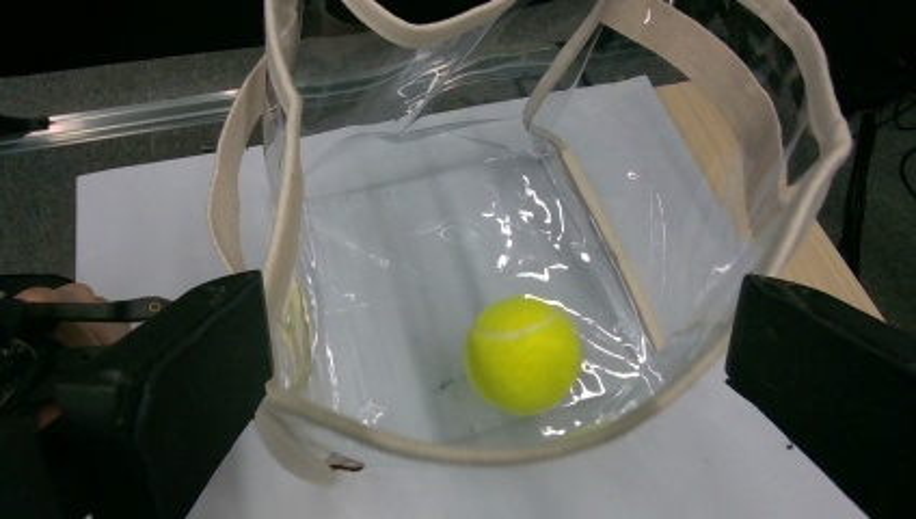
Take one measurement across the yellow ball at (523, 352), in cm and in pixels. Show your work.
Actual span ≈ 6.5 cm
Edge pixels: (491, 401), (553, 307)
Span in the image = √((553 - 491)² + (401 - 307)²) = 113 px
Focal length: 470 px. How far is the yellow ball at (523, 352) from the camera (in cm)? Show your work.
Depth = focal length · actual span / span in the image = 470 · 6.5 / 113 = 27.0 cm
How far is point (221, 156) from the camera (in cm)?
17.6
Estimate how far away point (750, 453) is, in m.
0.311
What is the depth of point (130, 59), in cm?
108.3
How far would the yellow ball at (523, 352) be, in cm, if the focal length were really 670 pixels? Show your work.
Depth = focal length · actual span / span in the image = 670 · 6.5 / 113 = 38.5 cm
